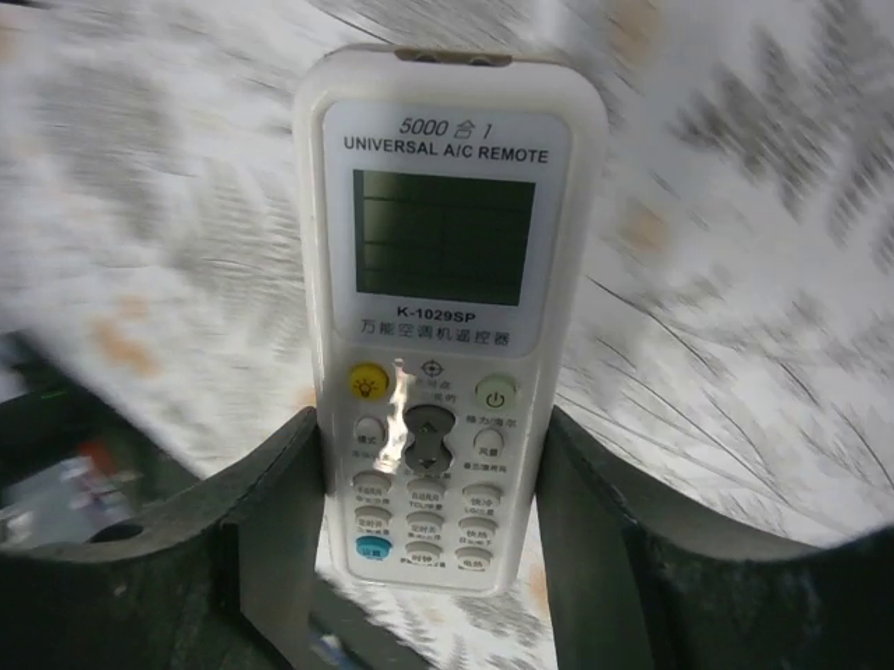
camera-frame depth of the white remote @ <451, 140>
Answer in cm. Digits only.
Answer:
8.7
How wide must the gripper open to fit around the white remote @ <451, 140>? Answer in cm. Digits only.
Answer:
4.5
